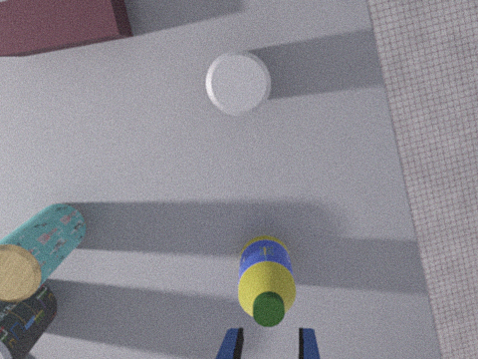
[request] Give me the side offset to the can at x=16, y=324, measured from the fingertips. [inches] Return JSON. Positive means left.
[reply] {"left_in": 10.5}
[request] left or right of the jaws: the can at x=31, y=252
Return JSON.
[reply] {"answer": "left"}
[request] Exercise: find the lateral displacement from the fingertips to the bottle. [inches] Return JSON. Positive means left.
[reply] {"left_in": 1.0}
